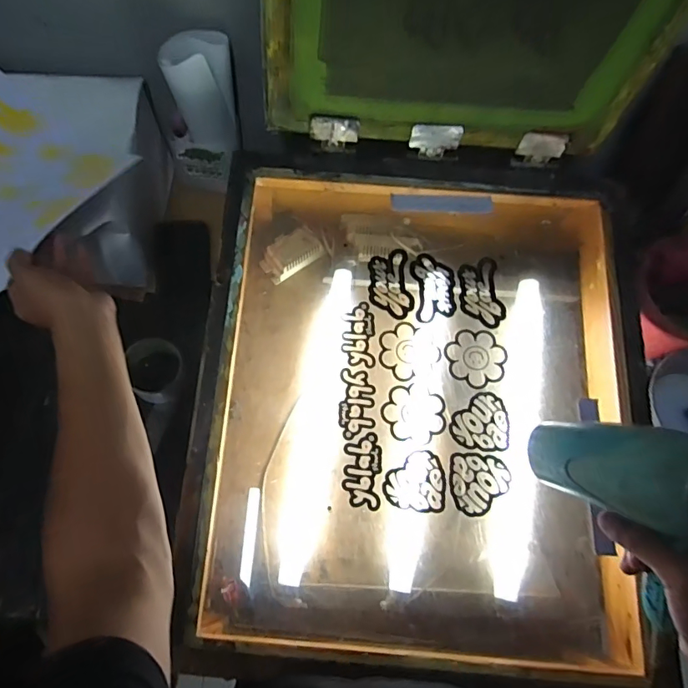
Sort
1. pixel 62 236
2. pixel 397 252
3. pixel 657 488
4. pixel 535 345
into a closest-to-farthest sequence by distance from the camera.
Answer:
pixel 657 488 → pixel 62 236 → pixel 397 252 → pixel 535 345

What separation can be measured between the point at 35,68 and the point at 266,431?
0.588 metres

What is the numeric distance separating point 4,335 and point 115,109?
0.340m

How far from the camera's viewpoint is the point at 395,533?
1.910 feet

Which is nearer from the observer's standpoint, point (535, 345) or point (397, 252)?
point (397, 252)

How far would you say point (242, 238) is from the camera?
1.923ft

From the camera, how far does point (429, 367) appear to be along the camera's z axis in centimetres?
55.0

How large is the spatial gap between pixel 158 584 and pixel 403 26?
1.804ft

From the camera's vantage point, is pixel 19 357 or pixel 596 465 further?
pixel 19 357

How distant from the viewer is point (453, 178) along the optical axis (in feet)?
2.150

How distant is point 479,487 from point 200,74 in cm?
58.5

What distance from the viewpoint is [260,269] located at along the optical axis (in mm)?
711

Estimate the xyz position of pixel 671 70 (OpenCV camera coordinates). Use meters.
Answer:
(0.408, -0.340, 0.682)

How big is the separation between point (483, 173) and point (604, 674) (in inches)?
22.41

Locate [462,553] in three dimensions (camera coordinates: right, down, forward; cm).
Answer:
(14.6, 26.5, 59.0)

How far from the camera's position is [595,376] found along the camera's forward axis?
24.40 inches

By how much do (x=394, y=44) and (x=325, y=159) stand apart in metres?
0.153

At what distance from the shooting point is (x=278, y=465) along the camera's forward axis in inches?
23.77

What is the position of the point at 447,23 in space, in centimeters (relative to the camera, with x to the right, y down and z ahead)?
(9.7, -30.8, 50.5)

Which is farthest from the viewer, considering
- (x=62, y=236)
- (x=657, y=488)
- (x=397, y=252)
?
(x=397, y=252)

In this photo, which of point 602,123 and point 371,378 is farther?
point 602,123

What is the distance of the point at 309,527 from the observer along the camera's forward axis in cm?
58.5

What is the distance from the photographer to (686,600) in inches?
12.96
